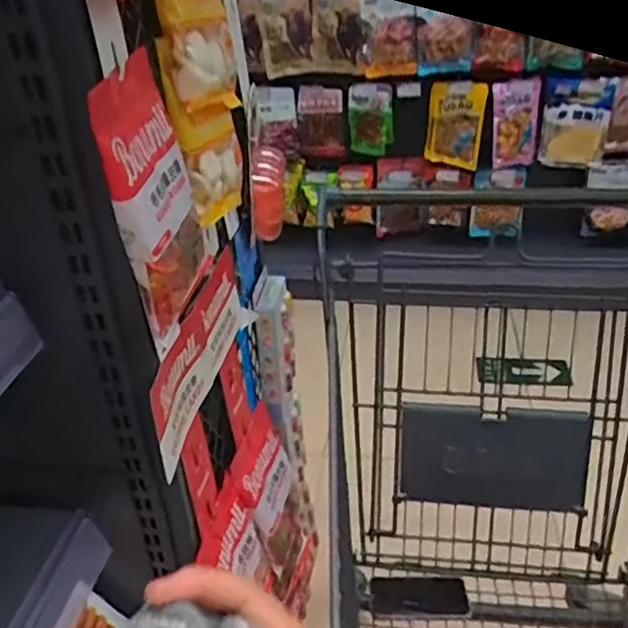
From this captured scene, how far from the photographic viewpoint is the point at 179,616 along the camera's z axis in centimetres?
25.4

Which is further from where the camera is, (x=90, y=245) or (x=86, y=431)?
(x=86, y=431)

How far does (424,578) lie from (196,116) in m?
0.793

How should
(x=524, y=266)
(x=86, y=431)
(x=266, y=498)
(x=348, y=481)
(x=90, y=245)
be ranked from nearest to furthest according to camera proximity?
(x=90, y=245) < (x=86, y=431) < (x=266, y=498) < (x=524, y=266) < (x=348, y=481)

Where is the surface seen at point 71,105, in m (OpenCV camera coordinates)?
(-0.156, -0.134, 0.422)

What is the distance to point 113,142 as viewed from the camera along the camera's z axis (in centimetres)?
41.9

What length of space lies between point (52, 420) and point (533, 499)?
708mm

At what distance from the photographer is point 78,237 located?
0.465 m

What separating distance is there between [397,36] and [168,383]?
5.699 ft

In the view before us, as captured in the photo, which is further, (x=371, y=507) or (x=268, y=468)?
(x=371, y=507)

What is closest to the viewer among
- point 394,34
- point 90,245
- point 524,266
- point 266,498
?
point 90,245

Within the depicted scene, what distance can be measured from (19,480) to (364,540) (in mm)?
587

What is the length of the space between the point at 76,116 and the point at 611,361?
75.1 centimetres

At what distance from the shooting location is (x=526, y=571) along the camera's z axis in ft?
3.293

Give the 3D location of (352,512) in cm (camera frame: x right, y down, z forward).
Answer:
(5.9, 30.7, 101.6)

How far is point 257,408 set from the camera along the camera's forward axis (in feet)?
2.758

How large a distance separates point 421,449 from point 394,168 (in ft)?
5.224

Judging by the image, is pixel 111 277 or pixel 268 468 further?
pixel 268 468

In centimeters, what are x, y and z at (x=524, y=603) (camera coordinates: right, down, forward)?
(32.0, 44.2, 100.1)

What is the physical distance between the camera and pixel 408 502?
3.267 feet

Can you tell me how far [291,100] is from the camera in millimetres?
2172

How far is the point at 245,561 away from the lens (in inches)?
28.87

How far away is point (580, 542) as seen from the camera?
0.980 metres
